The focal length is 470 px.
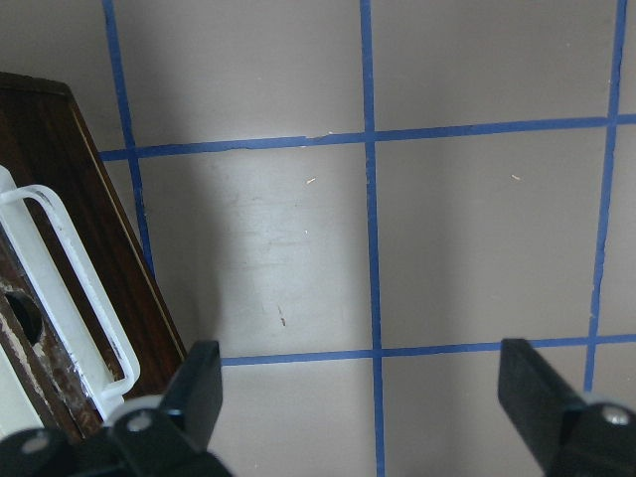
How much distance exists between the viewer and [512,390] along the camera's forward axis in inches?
5.30

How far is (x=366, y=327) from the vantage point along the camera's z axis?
508 mm

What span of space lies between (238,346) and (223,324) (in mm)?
30

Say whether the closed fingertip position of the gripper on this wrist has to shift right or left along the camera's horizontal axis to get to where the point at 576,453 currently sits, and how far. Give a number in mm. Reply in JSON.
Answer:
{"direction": "right", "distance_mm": 33}

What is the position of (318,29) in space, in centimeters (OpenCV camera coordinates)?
(-0.7, -19.4, 43.4)

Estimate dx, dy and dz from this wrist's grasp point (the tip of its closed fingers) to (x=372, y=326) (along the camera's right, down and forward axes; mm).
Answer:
(39, 59, 348)

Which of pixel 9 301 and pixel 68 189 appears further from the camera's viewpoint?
pixel 68 189

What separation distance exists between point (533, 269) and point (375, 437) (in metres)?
0.262

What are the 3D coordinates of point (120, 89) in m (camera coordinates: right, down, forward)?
(-0.198, -0.142, 0.447)

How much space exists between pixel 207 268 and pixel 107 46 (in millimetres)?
235

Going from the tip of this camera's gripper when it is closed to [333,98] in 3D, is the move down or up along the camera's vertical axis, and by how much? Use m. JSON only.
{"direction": "up", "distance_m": 0.172}

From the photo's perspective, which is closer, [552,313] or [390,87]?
[390,87]

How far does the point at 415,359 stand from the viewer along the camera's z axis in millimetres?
517

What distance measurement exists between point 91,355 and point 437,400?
367 millimetres

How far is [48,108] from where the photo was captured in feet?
1.325

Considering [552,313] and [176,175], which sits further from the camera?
[552,313]

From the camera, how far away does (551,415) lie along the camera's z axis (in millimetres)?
111

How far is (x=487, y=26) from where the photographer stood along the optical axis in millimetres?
433

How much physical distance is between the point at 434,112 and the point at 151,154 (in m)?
0.282

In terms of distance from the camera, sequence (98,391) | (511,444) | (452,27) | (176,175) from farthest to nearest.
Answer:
(511,444), (176,175), (452,27), (98,391)

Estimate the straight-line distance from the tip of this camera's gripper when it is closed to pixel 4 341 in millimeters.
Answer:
244

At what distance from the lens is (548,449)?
0.111 meters

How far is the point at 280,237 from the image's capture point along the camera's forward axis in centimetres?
48.3

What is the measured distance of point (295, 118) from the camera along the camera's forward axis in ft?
1.489

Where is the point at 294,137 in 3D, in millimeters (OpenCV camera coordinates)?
(-31, -98, 459)

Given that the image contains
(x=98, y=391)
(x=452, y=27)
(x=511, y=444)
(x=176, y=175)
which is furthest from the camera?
(x=511, y=444)

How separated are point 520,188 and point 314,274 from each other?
22.8cm
